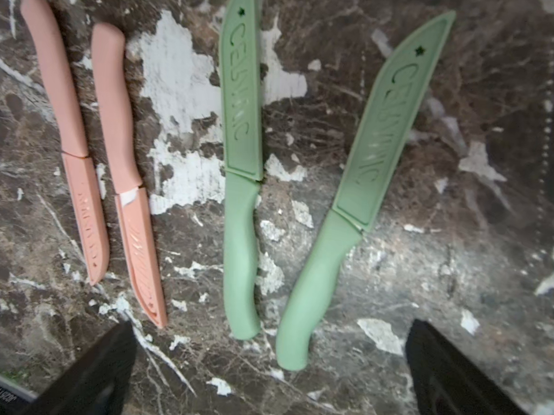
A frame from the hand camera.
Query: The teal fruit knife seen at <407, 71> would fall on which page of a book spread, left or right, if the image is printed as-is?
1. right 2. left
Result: 1
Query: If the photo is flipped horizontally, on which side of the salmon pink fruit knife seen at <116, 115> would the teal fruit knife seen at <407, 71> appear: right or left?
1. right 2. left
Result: 2
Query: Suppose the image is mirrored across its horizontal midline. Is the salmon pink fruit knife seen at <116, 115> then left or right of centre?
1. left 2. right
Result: 1
